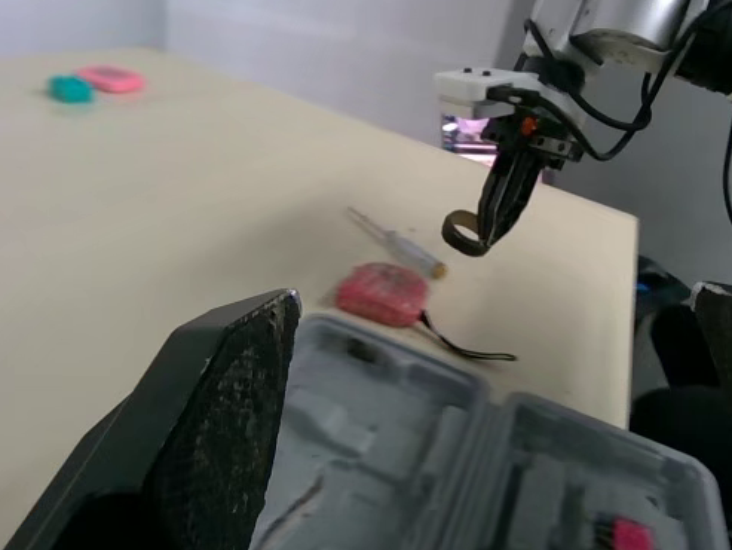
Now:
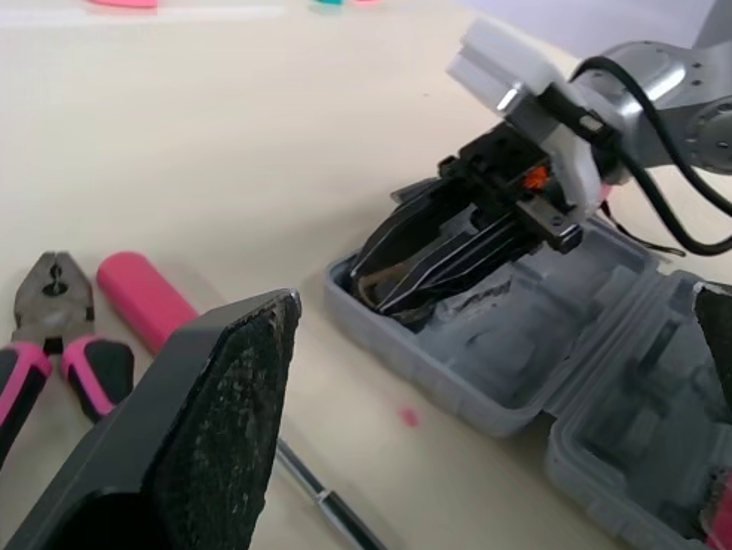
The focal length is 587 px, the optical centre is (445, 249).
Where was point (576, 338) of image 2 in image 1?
[413, 534]
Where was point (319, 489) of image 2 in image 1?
out of view
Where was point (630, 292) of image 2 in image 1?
[465, 441]
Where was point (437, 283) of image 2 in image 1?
hidden
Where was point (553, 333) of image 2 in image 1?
[384, 535]
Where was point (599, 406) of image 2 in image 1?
out of view
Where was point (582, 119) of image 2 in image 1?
moved
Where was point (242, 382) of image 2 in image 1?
on the gripper
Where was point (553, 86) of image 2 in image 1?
moved
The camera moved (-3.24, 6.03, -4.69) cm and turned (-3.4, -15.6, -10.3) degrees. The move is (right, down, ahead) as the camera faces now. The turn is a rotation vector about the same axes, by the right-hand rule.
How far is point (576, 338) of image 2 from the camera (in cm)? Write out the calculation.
Match in image 1: (413, 534)
Lens distortion: small
Corrected for the turn = (413, 534) rotated by (3.4, 15.6, 10.3) degrees = (525, 499)
Shift in y = 499 - 338 = 161 px
Pixels from centre = 499 - 249 = 250 px
Depth = (focal length * move down - pixels from centre * move ahead) / shift = (587 * 6.03 - 250 * (-4.69)) / 161 = (3539.61 - (-1172.5)) / 161 = 4712.11 / 161 = 29.3 cm
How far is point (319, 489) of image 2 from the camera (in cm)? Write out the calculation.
Match in image 1: out of view, so can't triangulate
Estimated depth ≈ 20.2 cm
